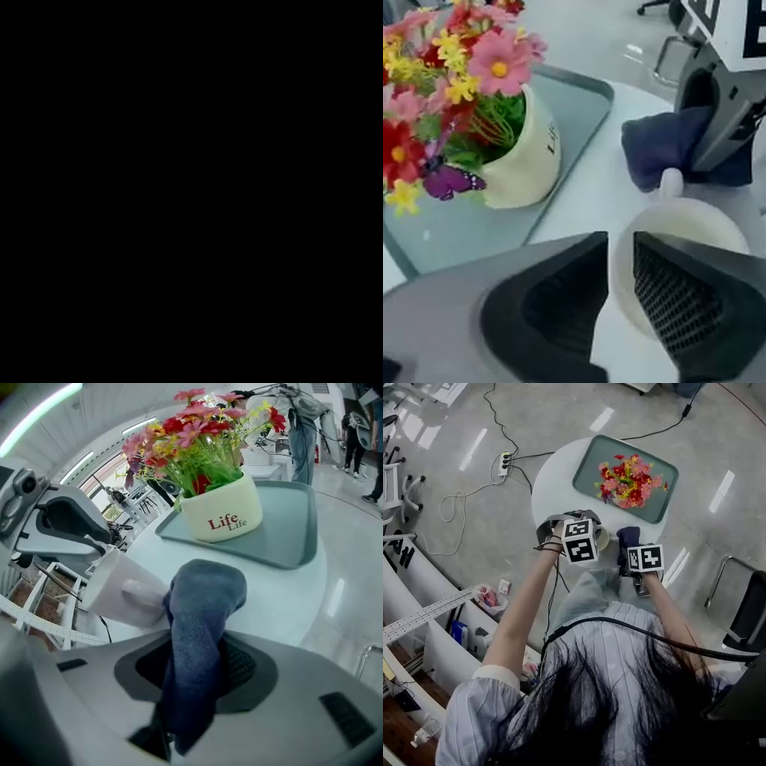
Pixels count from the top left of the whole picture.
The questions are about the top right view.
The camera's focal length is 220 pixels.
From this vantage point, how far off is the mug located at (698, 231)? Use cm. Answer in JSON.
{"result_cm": 12}
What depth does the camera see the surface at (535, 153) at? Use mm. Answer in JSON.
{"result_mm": 196}
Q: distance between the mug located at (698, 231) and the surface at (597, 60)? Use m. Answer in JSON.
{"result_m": 1.43}
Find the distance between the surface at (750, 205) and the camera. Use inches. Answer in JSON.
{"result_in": 7}
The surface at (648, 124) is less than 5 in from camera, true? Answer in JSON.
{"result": false}
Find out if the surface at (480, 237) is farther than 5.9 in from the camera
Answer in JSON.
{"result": true}
